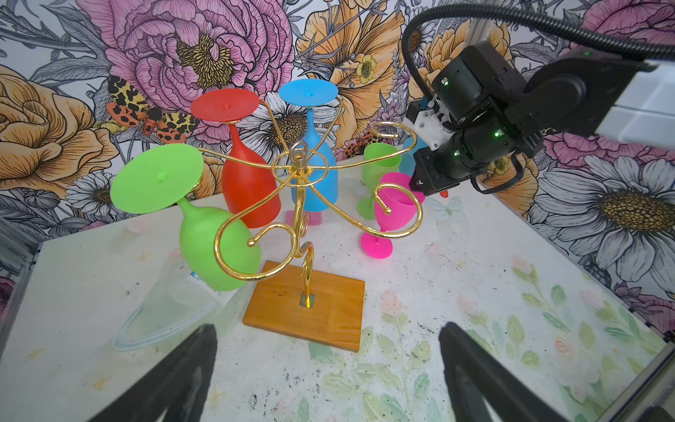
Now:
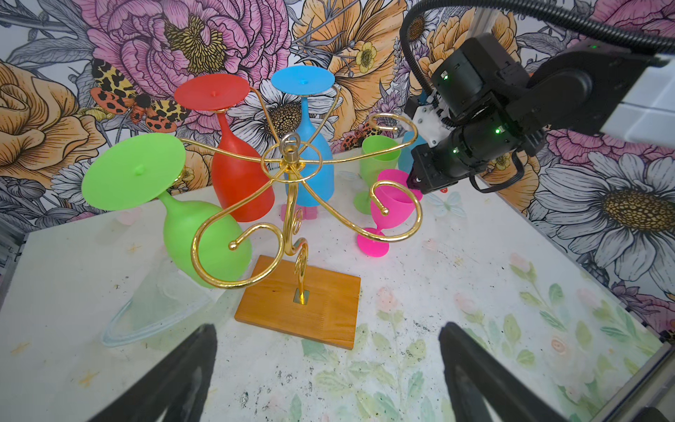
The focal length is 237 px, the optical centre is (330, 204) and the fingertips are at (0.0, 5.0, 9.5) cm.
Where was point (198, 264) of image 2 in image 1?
[221, 260]
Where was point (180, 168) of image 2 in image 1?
[199, 175]
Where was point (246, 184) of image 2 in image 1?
[256, 190]
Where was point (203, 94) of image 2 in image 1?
[216, 107]
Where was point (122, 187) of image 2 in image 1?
[146, 192]
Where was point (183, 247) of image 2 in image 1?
[198, 249]
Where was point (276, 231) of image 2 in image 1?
[289, 230]
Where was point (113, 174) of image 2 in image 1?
[138, 181]
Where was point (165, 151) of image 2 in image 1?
[185, 159]
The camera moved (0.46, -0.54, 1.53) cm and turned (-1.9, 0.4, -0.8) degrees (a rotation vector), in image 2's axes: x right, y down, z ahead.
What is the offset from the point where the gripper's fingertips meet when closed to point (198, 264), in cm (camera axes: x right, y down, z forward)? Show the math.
In image 1: (221, 260)
Lens distortion: small
Without the rotation = (221, 260) rotated by (1.9, -0.4, 0.8) degrees = (219, 250)
Shift in x = 219 - 198 = 21 px
Pixels from centre = 219 - 330 = -111 px
Depth = (focal length * move right - pixels from centre * move ahead) / shift = (237 * 0.46 - (-111) * 1.53) / 21 = (109.02 - (-169.83)) / 21 = 278.85 / 21 = 13.3 cm
Right of the camera ~ -7.4 cm
Down from the camera ~ 3.2 cm
From the fingertips = (right, down, depth) - fingertips = (-7.4, 3.2, 13.3) - (0.0, 5.0, 9.5) = (-7.4, -1.8, 3.8) cm
Would the fingertips close on that exact spot? no
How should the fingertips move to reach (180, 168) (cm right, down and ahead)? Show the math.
In image 1: (199, 175)
Lens distortion: small
Without the rotation = (199, 175) rotated by (1.9, -0.4, 0.8) degrees = (197, 165)
Shift in x = 197 - 180 = 17 px
Pixels from centre = 197 - 330 = -133 px
Depth = (focal length * move right - pixels from centre * move ahead) / shift = (237 * 0.46 - (-133) * 1.53) / 17 = (109.02 - (-203.49)) / 17 = 312.51 / 17 = 18.4 cm
Right of the camera ~ -11.6 cm
Down from the camera ~ -2.6 cm
From the fingertips = (right, down, depth) - fingertips = (-11.6, -2.6, 18.4) - (0.0, 5.0, 9.5) = (-11.6, -7.6, 8.9) cm
Would the fingertips close on that exact spot? no
